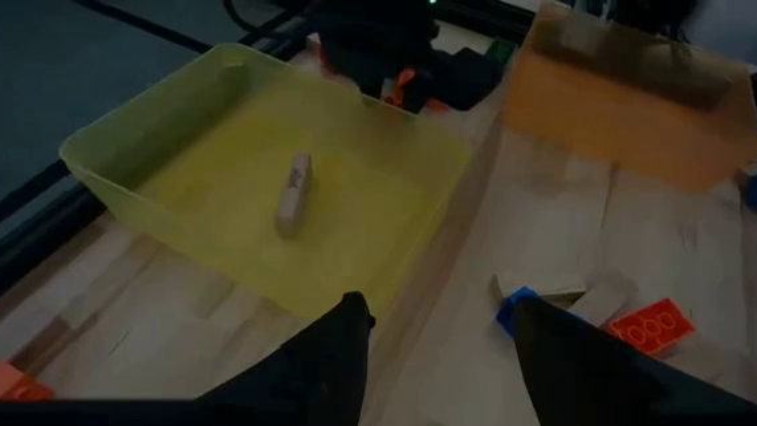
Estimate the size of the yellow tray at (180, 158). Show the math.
Physical span ≈ 25.9 cm
Edge pixels: (135, 98), (422, 249)
Apparent span = sqrt((422 - 135)^2 + (249 - 98)^2) = 324 px
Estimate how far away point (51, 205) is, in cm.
32.1
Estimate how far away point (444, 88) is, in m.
0.36
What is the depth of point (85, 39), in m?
1.90
